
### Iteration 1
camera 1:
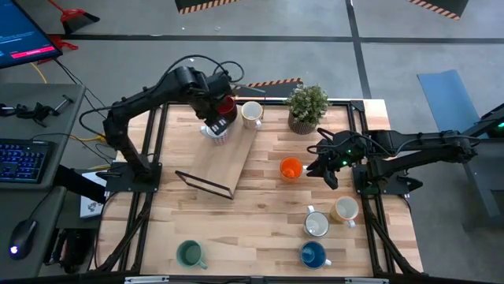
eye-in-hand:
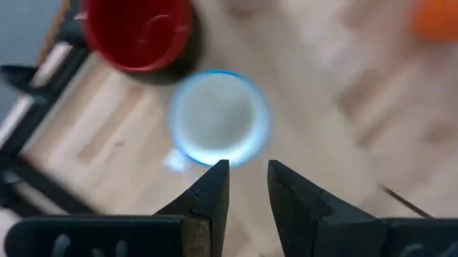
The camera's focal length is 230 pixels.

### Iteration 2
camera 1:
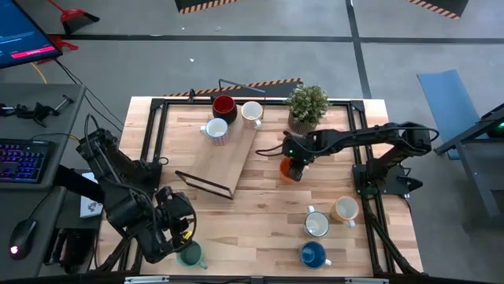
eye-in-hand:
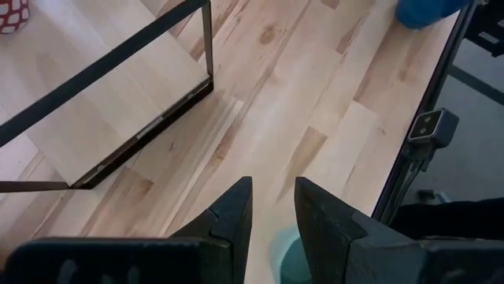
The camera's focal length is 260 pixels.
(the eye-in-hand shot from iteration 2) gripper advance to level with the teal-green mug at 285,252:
92 millimeters
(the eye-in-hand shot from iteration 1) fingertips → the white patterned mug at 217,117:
96 millimeters
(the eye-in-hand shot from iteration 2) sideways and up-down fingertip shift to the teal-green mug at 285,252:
Right 19 millimeters; down 120 millimeters
